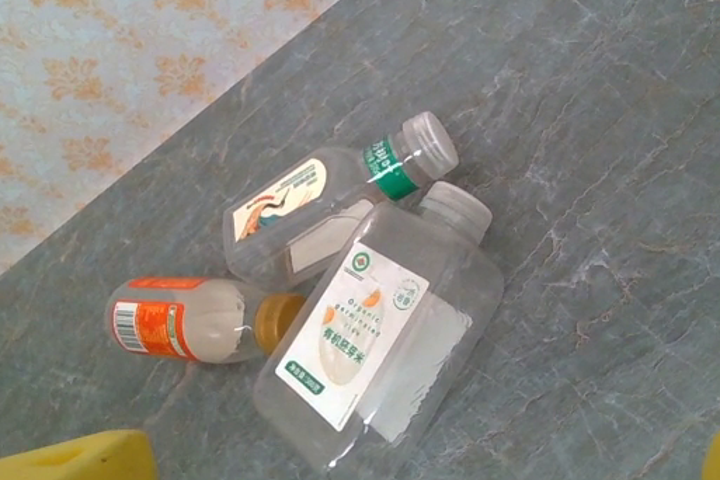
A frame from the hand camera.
> Measuring the larger white-capped bottle @ x=291, y=226's sideways offset from the gripper along the camera's right-to-left axis, is it negative or positive?
positive
> On a round trip from its current spot to the larger white-capped bottle @ x=291, y=226 and back, does the gripper's outbound leg head left in the camera view?
yes
> If the camera had to face the white-labelled bottle @ x=214, y=320 squarely, which way would it rotate, right or left?
left
